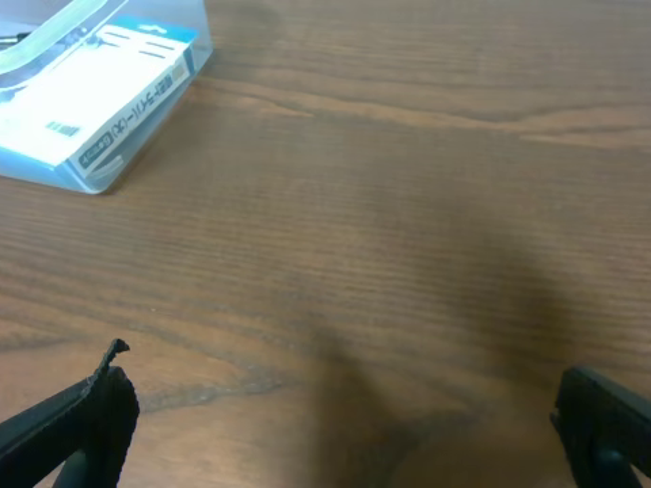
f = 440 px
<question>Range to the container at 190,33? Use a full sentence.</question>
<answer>From the look of it, the container is 32.1 centimetres from the camera.</answer>
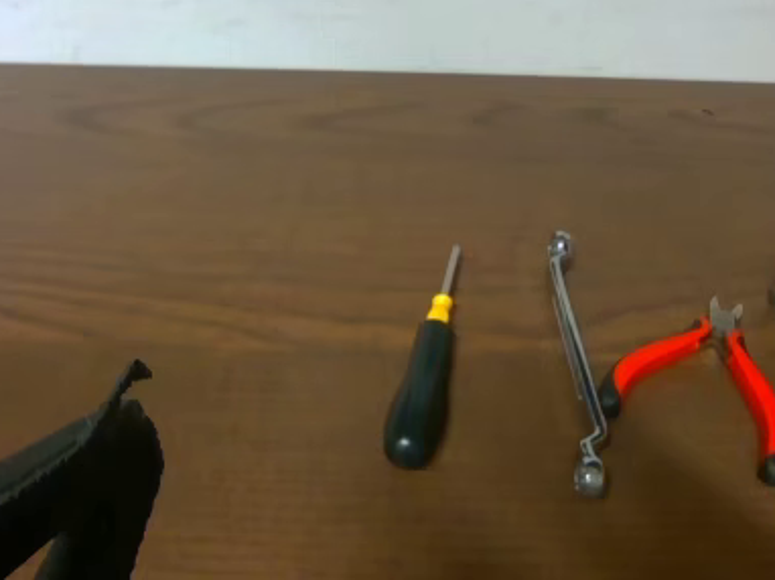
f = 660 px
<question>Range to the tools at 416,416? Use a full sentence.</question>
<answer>From the look of it, the tools at 416,416 are 27.6 centimetres from the camera.</answer>
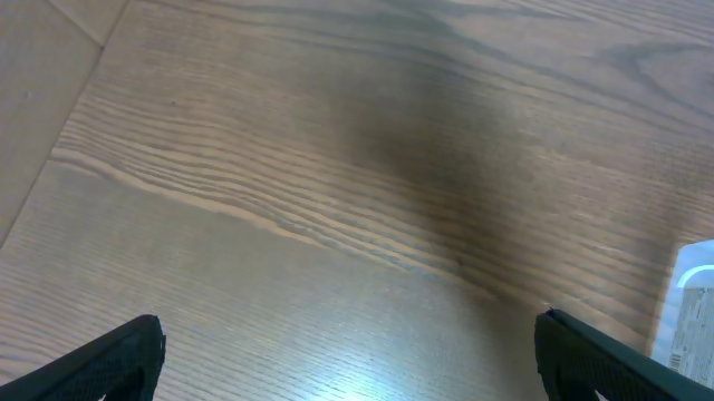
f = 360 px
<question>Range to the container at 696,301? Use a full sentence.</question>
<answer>From the look of it, the container at 696,301 is 29.4 centimetres from the camera.</answer>
